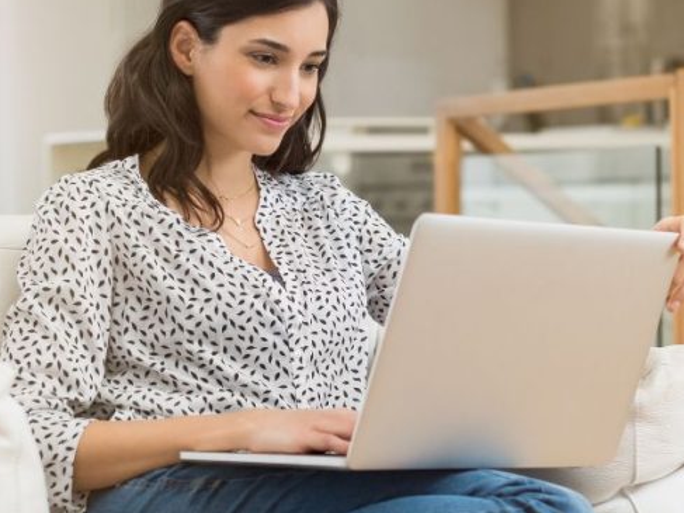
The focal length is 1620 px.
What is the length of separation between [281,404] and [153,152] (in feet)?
1.20

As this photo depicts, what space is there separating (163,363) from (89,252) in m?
0.15

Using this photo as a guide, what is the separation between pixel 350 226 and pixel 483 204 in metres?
1.70

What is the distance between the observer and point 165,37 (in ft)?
6.39

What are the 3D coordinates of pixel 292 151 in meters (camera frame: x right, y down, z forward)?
(-0.06, -0.14, 2.13)

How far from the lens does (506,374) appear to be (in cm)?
158

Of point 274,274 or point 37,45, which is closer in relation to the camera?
point 274,274

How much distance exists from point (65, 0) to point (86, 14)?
10 cm

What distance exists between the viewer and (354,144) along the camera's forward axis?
4710mm

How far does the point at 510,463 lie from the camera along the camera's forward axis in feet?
5.52

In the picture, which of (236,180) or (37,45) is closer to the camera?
(236,180)

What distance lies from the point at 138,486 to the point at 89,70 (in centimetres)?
388

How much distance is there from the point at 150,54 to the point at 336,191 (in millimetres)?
329

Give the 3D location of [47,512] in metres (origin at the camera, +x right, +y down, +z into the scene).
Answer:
(-0.28, 0.24, 1.51)

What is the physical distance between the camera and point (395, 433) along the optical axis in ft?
5.01

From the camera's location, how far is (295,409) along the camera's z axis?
1.70 meters

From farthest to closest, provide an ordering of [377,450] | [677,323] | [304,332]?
[677,323], [304,332], [377,450]

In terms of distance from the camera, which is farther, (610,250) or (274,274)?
(274,274)

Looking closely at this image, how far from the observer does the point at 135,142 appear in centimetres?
199

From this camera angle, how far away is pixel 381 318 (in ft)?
7.20

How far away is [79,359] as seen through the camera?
1.73 meters

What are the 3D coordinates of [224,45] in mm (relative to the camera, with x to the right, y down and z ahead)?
(-138, -246, 1894)

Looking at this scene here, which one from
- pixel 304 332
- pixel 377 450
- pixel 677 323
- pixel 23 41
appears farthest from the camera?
pixel 23 41
